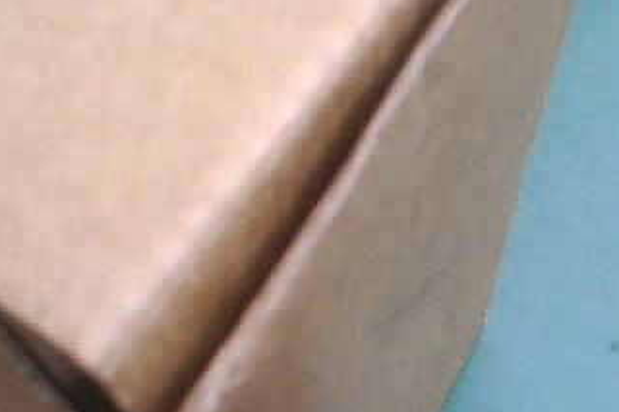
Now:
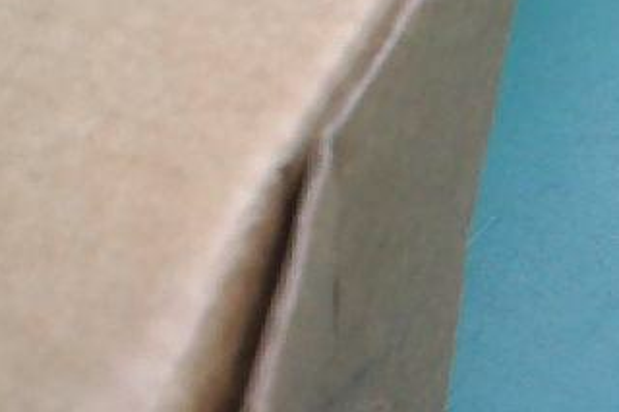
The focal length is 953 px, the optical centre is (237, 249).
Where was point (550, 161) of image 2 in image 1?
[610, 80]
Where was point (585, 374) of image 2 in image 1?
out of view
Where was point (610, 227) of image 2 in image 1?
out of view
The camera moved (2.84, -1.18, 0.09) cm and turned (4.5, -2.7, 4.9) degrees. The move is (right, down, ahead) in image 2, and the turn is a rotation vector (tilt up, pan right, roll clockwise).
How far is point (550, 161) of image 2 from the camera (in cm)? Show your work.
Match in image 1: (610, 80)
Lens distortion: small
Corrected for the turn = (610, 80) rotated by (-4.5, 2.7, -4.9) degrees = (645, 120)
Disparity in x = 645 - 550 = 95 px
Pixels from centre = 645 - 237 = 408 px
Depth = (focal length * move right - pixels from centre * move ahead) / disparity = (953 * 2.84 - 408 * 0.09) / 95 = (2706.52 - 36.72) / 95 = 2669.8 / 95 = 28.1 cm
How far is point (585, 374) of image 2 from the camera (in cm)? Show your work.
Match in image 1: out of view, so can't triangulate
Depth ≈ 25.3 cm
